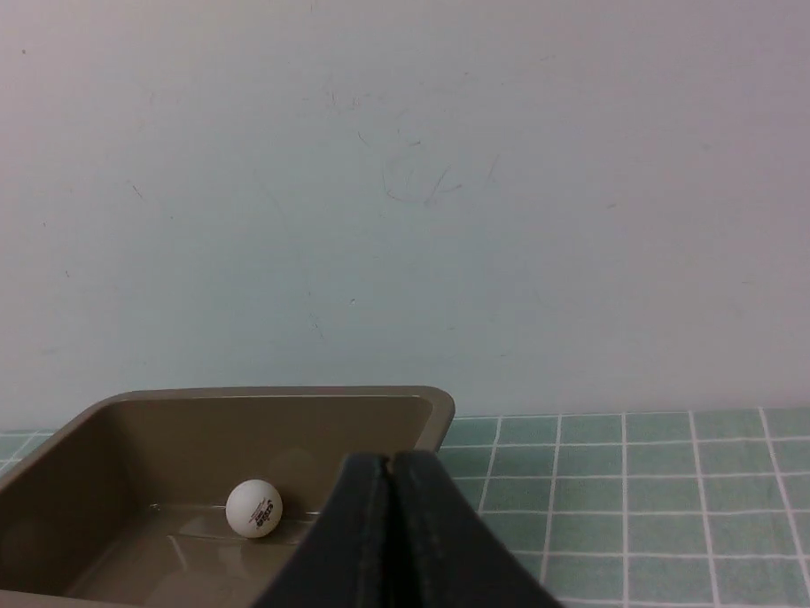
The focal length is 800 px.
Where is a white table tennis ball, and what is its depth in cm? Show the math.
Position in the image: (254, 509)
Edges: (233, 530), (275, 488)
Size in the image = √((275 − 233)² + (530 − 488)²) = 59 px
True size ≈ 4.1 cm
Depth = focal length × true size ÷ size in the image = 800 × 4.1 ÷ 59 = 55.6 cm
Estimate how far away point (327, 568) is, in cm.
7.7
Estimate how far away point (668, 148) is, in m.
0.542
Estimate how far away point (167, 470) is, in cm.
63.2
